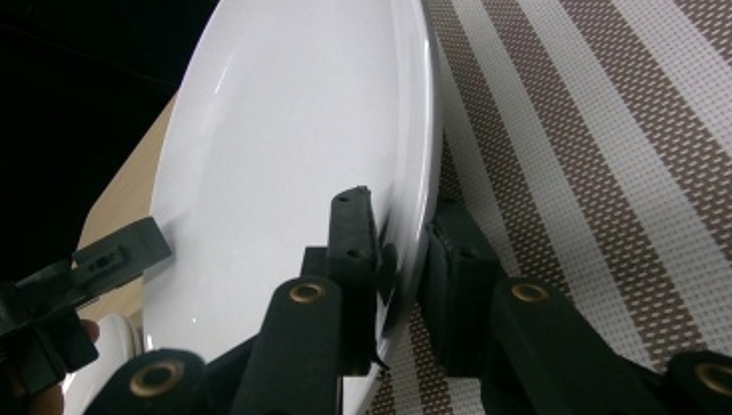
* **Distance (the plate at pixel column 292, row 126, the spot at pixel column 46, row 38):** 1.689 m
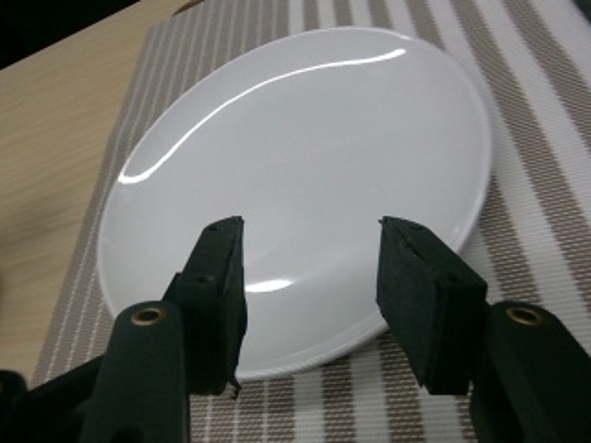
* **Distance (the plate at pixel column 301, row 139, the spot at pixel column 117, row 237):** 0.116 m
